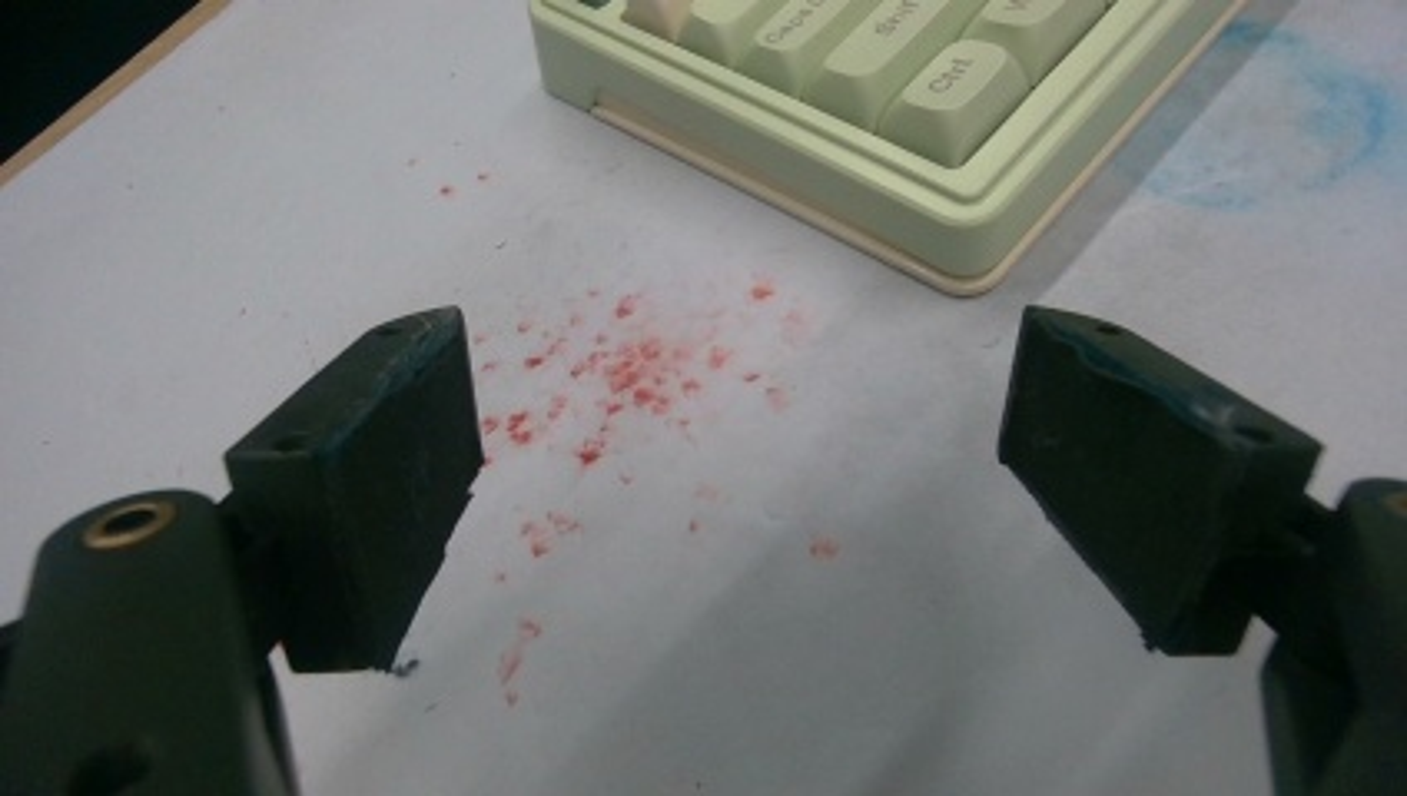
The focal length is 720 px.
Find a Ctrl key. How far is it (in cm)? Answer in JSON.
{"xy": [963, 91], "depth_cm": 12.6}
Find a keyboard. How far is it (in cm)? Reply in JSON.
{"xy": [920, 121], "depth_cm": 12.8}
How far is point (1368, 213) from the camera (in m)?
0.12
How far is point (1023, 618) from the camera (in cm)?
10.9
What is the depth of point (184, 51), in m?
0.33
